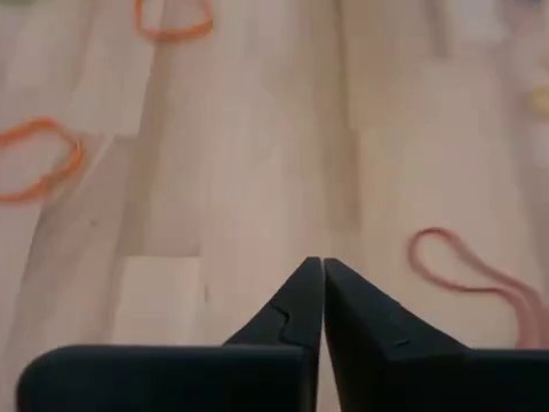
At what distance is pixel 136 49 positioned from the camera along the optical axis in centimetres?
26.5

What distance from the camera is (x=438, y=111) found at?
0.837 feet

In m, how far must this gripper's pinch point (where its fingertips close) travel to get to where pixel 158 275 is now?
0.125

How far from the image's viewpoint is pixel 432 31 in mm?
286

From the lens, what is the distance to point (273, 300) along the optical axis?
7.6 centimetres

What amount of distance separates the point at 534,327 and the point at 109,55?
1.050 feet

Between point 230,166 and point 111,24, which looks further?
point 111,24

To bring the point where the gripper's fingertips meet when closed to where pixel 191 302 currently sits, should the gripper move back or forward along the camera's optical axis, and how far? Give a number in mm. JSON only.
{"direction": "forward", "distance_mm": 90}

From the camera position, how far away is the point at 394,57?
0.273 m

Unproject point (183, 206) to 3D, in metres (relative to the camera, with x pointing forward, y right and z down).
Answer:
(0.220, -0.053, 0.000)

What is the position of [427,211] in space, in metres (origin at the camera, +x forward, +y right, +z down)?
(0.224, 0.095, 0.003)

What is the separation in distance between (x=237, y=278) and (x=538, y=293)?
0.572 ft

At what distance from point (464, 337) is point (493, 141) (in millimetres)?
136

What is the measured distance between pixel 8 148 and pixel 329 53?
221 millimetres

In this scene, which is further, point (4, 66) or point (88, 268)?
point (4, 66)

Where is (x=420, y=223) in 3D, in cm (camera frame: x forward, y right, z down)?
(22.1, 8.9, 1.1)

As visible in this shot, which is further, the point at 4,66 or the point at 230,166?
the point at 4,66

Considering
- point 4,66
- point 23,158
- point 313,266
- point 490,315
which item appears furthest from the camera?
point 4,66

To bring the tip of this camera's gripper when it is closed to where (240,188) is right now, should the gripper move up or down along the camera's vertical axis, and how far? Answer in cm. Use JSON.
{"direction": "up", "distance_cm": 3.0}

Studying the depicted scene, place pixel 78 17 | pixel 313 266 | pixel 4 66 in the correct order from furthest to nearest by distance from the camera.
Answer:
pixel 78 17
pixel 4 66
pixel 313 266

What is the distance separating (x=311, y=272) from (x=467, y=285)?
0.156 m

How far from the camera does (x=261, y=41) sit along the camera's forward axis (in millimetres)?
274

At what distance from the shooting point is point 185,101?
0.249 meters

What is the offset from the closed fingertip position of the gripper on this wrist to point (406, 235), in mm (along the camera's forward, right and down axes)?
(109, 63, -2)

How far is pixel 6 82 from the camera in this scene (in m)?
0.250

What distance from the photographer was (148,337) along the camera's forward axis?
0.191 metres

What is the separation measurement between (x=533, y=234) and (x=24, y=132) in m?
0.323
